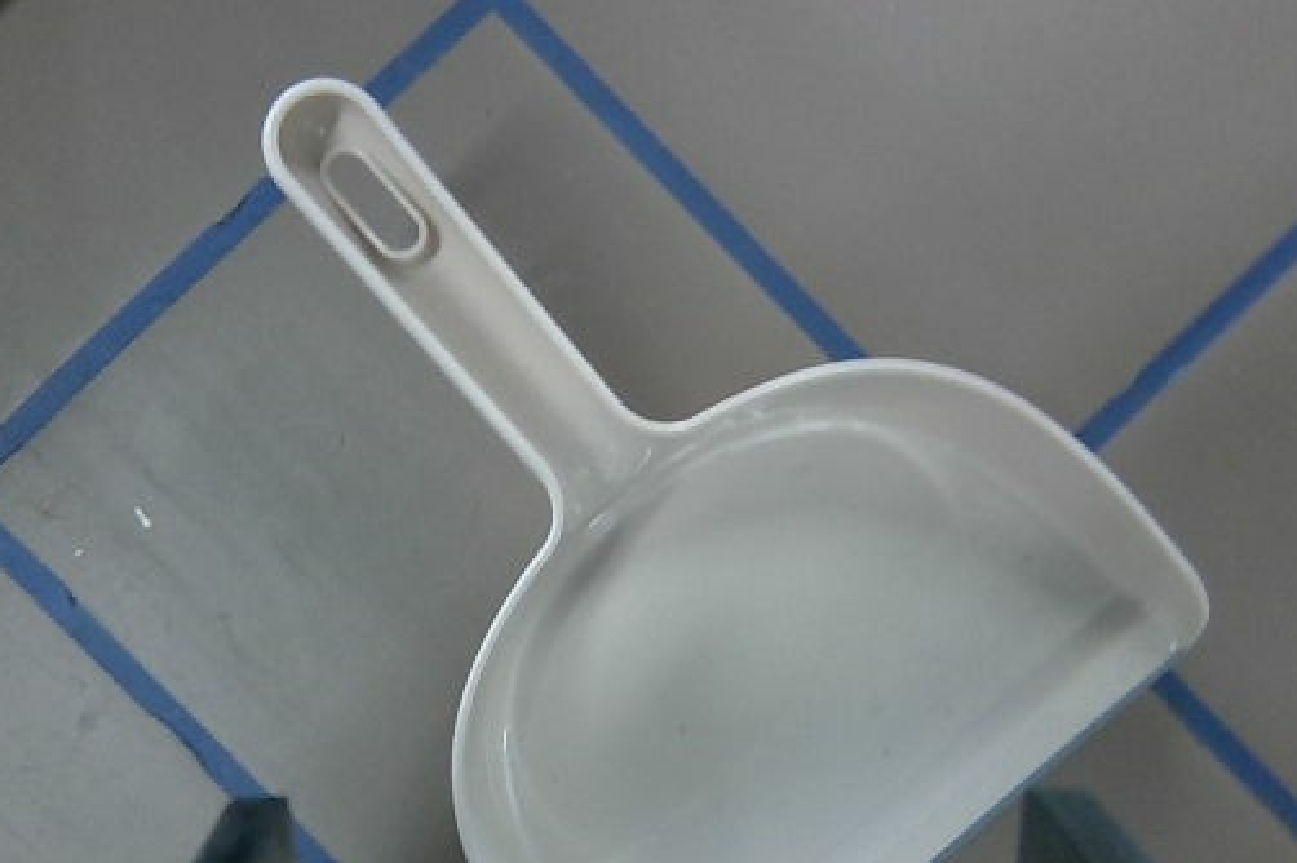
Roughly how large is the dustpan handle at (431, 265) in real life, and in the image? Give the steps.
True size ≈ 14.2 cm
Edges: (283, 93), (616, 481)
Size in the image = √((616 − 283)² + (481 − 93)²) = 511 px
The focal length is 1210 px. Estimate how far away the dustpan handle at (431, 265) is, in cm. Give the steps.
Distance = focal length × true size ÷ size in the image = 1210 × 14.2 ÷ 511 = 33.6 cm
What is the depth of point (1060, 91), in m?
0.39
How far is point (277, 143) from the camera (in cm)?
31.5
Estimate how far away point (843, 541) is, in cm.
38.7
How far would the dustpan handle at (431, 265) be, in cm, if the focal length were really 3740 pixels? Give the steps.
Distance = focal length × true size ÷ size in the image = 3740 × 14.2 ÷ 511 = 103.9 cm
